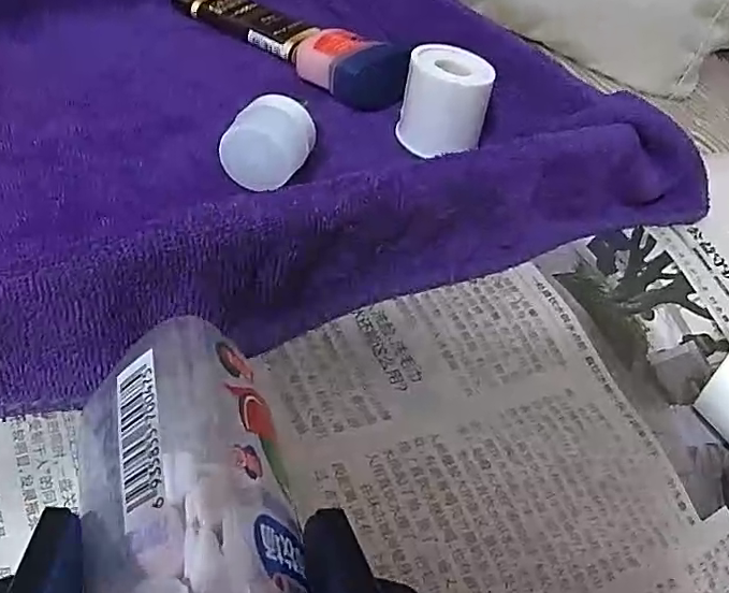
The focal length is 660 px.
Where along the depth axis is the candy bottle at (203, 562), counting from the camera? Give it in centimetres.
approximately 8.4 centimetres
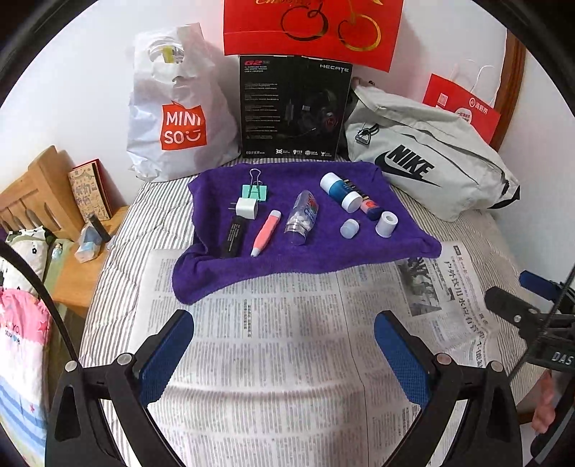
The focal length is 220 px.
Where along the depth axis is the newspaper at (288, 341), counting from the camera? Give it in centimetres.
approximately 23.6 centimetres
